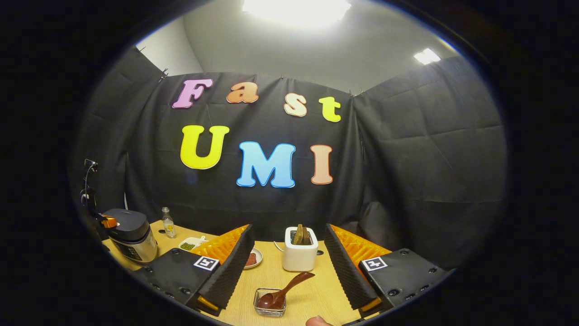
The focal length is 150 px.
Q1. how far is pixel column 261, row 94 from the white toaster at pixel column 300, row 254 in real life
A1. ~115.9 cm

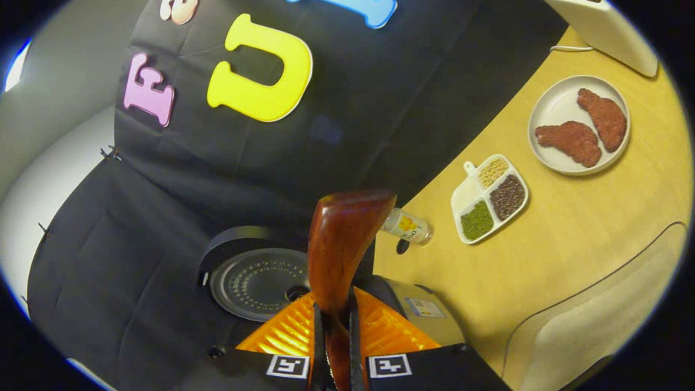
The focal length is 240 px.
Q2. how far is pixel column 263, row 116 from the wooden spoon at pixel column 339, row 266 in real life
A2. ~65.8 cm

